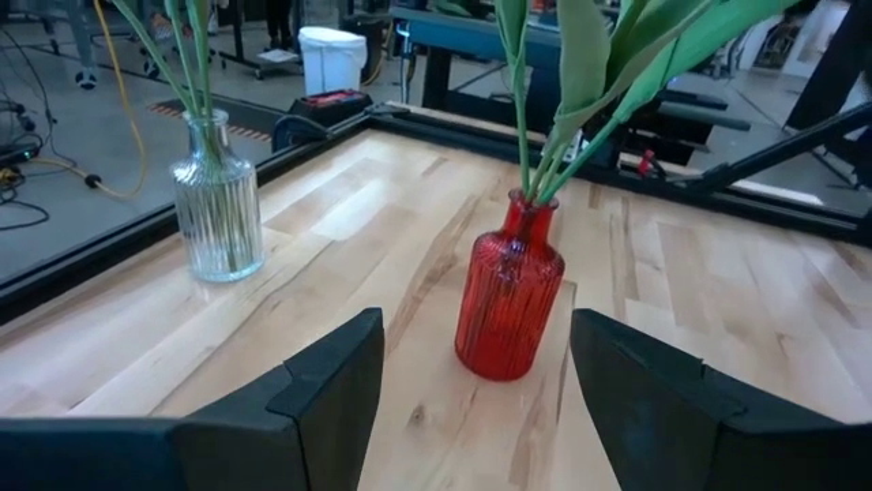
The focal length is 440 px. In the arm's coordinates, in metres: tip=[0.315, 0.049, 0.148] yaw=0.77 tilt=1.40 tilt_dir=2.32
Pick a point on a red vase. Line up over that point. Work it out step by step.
Red vase: at (515, 265)
Spot straight below the gripper: below the image
Gap right in the image: about 0.043 m
Gap up in the image: about 0.136 m
Image right, in the arm's axes = (cos(yaw), sin(yaw)) = (cos(0.77), sin(0.77)) = (0.718, 0.696)
Image up, in the arm's axes = (-sin(yaw), cos(yaw)) = (-0.696, 0.718)
Move = gap right * image right + gap up * image up = 0.043 * (0.718, 0.696) + 0.136 * (-0.696, 0.718) = (-0.064, 0.128) m
Target = tip + move = (0.315, 0.049) + (-0.064, 0.128) = (0.251, 0.177) m
Length of the move = sqrt((-0.064)^2 + 0.128^2) = 0.143 m
Already lined up (within 0.02 m)? 0.143 >= 0.02, so no
